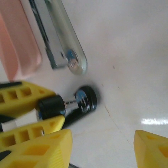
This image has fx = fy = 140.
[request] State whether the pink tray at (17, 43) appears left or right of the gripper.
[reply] left
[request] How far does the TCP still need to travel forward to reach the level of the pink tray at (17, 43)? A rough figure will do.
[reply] ~7 inches
